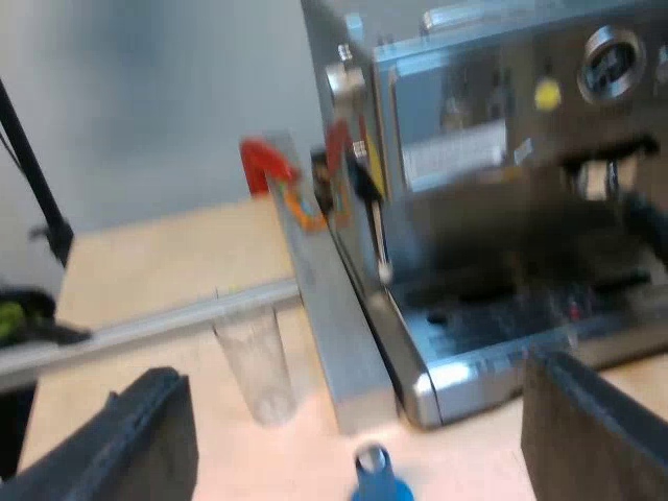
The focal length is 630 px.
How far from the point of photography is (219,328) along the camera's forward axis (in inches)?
20.65

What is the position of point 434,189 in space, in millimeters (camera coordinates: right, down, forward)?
(61, -51, 421)

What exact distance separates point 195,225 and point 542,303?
49.1cm

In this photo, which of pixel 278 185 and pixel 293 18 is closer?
pixel 278 185

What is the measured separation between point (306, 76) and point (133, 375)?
2.856 feet

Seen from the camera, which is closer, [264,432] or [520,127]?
[520,127]

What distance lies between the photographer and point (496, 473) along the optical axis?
1.626 feet

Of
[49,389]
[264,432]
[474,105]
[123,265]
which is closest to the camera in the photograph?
[474,105]

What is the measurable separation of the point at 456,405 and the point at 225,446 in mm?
204

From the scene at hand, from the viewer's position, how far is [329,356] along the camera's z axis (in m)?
0.554

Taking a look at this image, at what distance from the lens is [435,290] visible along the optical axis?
0.594m

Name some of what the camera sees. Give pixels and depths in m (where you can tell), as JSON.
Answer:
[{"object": "blue tamper", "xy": [376, 478], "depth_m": 0.437}, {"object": "measuring glass", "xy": [256, 360]}, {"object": "metal post", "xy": [334, 325], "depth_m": 0.586}, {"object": "wooden table", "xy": [157, 272], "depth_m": 0.787}, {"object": "espresso machine", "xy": [501, 209], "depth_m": 0.583}]

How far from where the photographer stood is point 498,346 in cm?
52.8

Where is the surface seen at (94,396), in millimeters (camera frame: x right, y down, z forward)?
(-245, 128, 631)

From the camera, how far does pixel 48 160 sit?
1.329 metres

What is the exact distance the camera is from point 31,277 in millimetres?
1501

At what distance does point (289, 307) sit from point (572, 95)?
0.380m

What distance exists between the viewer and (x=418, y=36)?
1.232 ft
